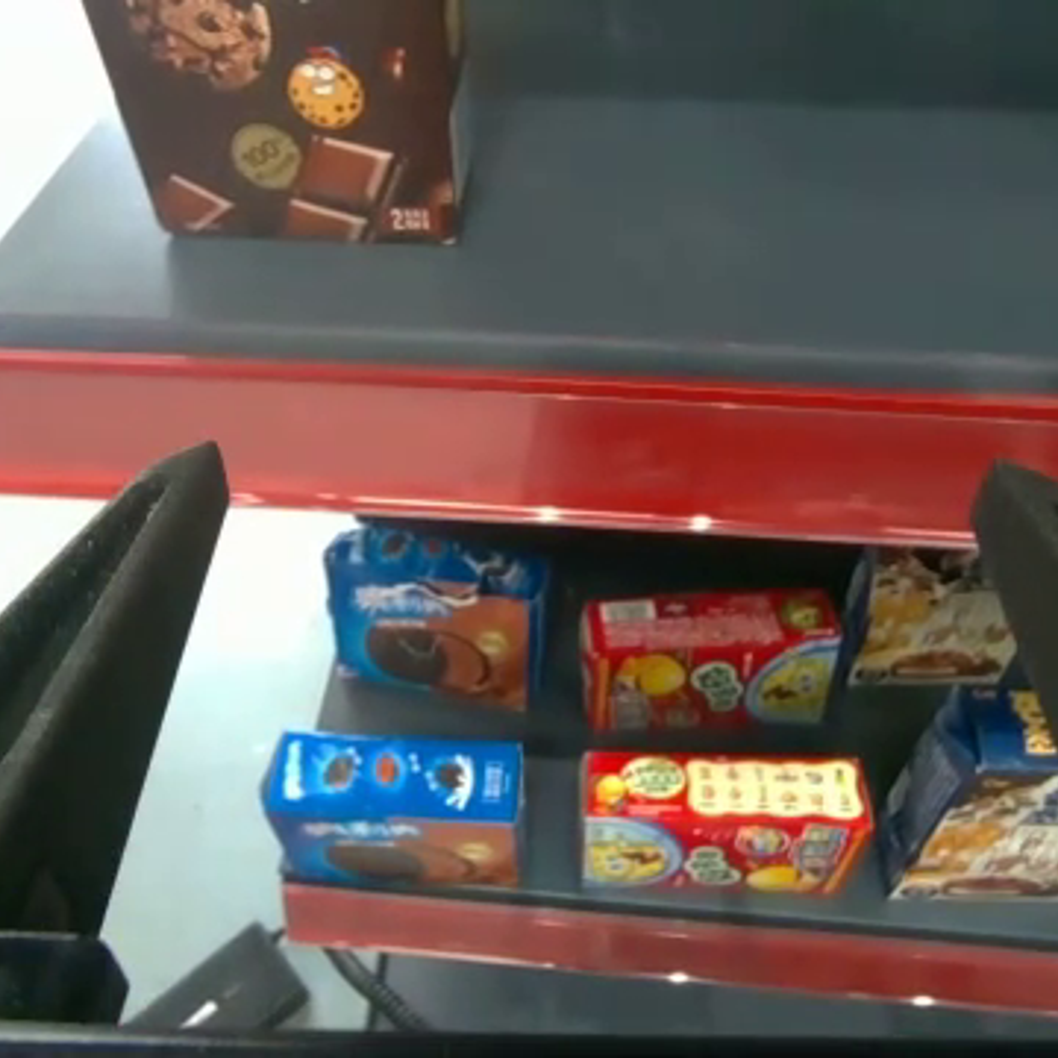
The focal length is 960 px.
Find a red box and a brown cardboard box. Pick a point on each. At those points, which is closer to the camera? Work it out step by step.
Red box: pixel (703, 821), depth ~ 49.2 cm
Brown cardboard box: pixel (283, 92), depth ~ 24.3 cm
Depths: 24.3 < 49.2
Closer to the camera: brown cardboard box
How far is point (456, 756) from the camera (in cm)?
51.1
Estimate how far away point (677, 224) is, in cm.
27.9
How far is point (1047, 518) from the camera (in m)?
0.11
